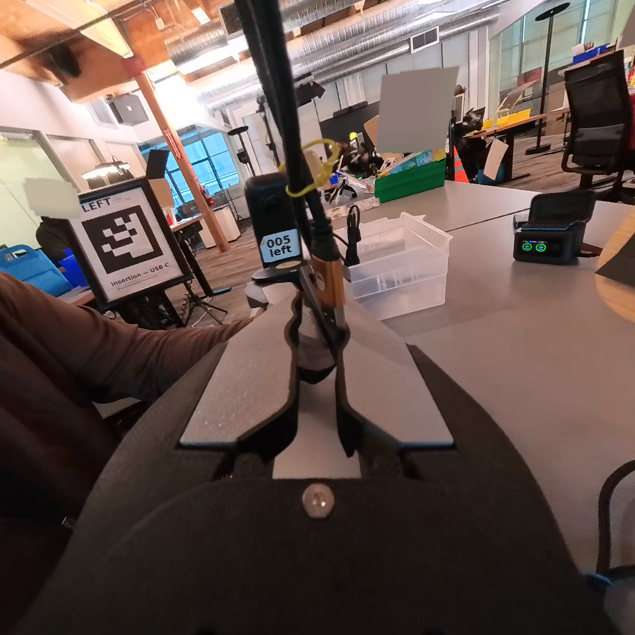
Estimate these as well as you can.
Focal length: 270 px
Query: How much distance lies between the point at (270, 78) and the point at (619, 106), point to point (centimetres)? A rough figure will do.
Result: approx. 267 centimeters
Query: distance from camera to the point at (103, 49) (centimetres)? A rough figure will do.
Result: approx. 381 centimeters
Query: please estimate depth for the point at (272, 13)
[centimetres] A rough figure will do.
Result: approx. 6 centimeters
Query: Could you estimate how far the point at (619, 106) is from the camera (centimetres)? A rough figure will do.
Result: approx. 160 centimeters
Query: In three-dimensional space, how far apart are the point at (160, 20) and the point at (103, 49) (centimetres)? A rough figure will do.
Result: approx. 98 centimeters
Query: Using depth, how far is the point at (272, 13) from the point at (96, 228) (centimetres)? A rough figure will do.
Result: approx. 89 centimeters
